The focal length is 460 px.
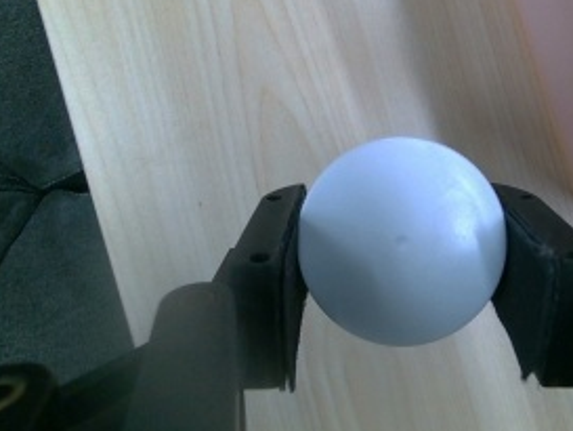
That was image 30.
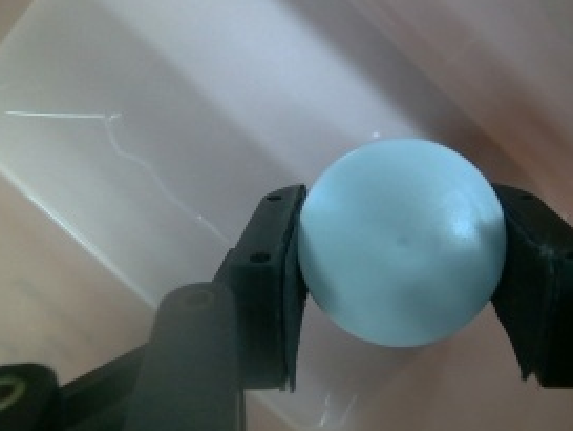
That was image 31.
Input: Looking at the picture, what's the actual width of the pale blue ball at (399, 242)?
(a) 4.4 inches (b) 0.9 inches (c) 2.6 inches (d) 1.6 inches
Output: d
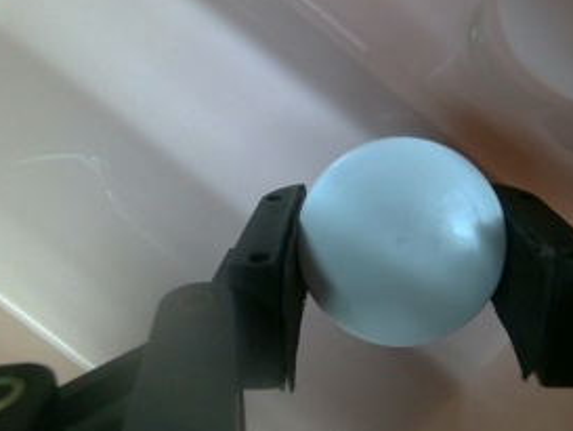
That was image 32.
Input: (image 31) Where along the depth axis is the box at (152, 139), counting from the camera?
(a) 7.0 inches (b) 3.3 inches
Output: a
